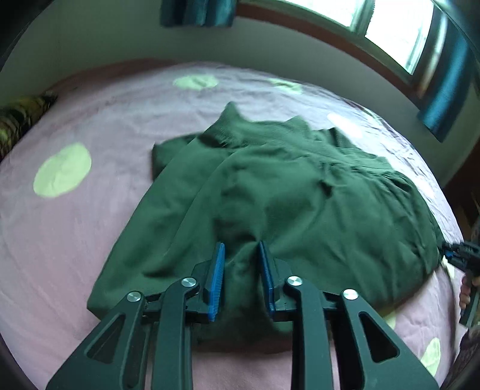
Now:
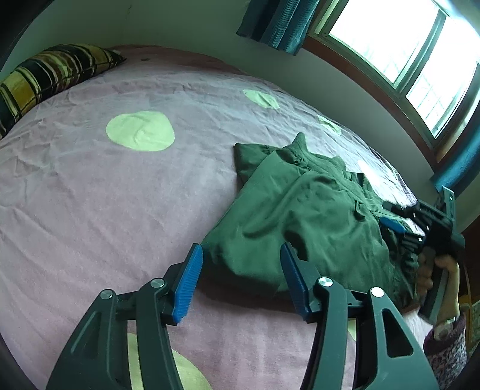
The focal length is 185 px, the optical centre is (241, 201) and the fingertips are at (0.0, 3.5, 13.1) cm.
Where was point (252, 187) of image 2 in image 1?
[146, 205]
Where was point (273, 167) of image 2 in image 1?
[184, 164]
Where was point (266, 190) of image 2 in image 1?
[165, 203]
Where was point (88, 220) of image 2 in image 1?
[29, 282]
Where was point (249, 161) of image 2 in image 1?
[164, 163]
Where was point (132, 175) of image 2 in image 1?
[51, 225]
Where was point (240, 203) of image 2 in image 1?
[126, 234]
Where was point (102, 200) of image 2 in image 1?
[34, 260]
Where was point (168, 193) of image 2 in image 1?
[80, 233]
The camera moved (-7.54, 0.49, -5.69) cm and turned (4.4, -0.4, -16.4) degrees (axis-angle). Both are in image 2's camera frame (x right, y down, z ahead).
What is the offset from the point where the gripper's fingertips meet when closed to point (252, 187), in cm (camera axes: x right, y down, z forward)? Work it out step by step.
In image 1: (146, 205)
Lens distortion: small
Corrected for the turn = (146, 205) rotated by (-4.4, 0.4, 16.4) degrees = (148, 192)
Parallax in x = 148 - 252 = -104 px
Pixels from centre = 148 - 241 = -93 px
Depth = (focal length * move right - pixels from centre * move ahead) / parallax = (185 * (-7.54) - (-93) * (-5.69)) / (-104) = (-1394.9 - 529.17) / (-104) = -1924.07 / (-104) = 18.5 cm
Right of the camera = (x - centre x) * depth / focal length = (252 - 241) * 18.5 / 185 = 1.1 cm
Down from the camera = (y - centre y) * depth / focal length = (187 - 201) * 18.5 / 185 = -1.4 cm
Offset = (right, down, depth) - fingertips = (1.1, -1.4, 18.5) - (0.0, 3.5, 13.1) = (1.1, -4.9, 5.4) cm
Between the fingers? no
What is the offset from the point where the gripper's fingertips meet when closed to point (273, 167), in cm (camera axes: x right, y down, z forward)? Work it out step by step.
In image 1: (184, 164)
Lens distortion: small
Corrected for the turn = (184, 164) rotated by (-4.4, 0.4, 16.4) degrees = (197, 164)
Parallax in x = 197 - 273 = -76 px
Pixels from centre = 197 - 241 = -44 px
Depth = (focal length * move right - pixels from centre * move ahead) / parallax = (185 * (-7.54) - (-44) * (-5.69)) / (-76) = (-1394.9 - 250.36) / (-76) = -1645.26 / (-76) = 21.6 cm
Right of the camera ~ 3.9 cm
Down from the camera ~ -4.0 cm
Offset = (right, down, depth) - fingertips = (3.9, -4.0, 21.6) - (0.0, 3.5, 13.1) = (3.9, -7.5, 8.5) cm
Between the fingers? no
